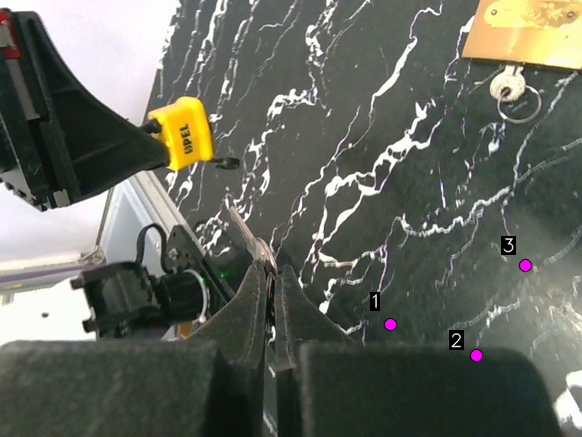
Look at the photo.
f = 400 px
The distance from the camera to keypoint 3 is two hundred forty-seven millimetres.
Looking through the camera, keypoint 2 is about thirty-four millimetres away.
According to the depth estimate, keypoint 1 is three hundred fifteen millimetres from the camera.
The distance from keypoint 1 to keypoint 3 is one hundred ten millimetres.
